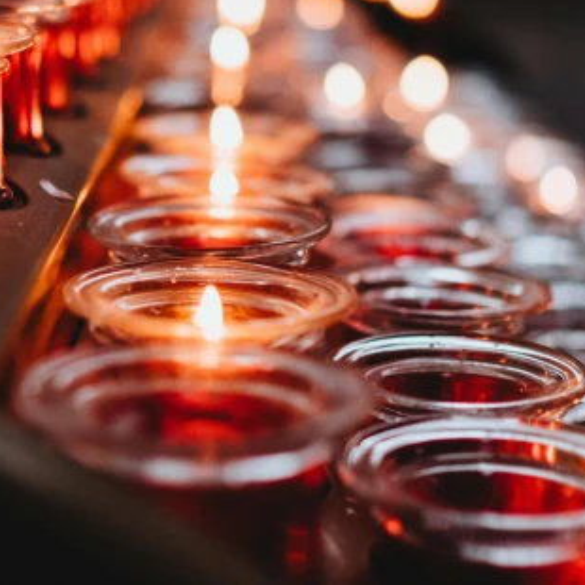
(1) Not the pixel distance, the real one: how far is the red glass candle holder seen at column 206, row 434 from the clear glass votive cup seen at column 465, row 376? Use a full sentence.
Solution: Going straight from the red glass candle holder seen at column 206, row 434 to the clear glass votive cup seen at column 465, row 376 covers 0.105 metres.
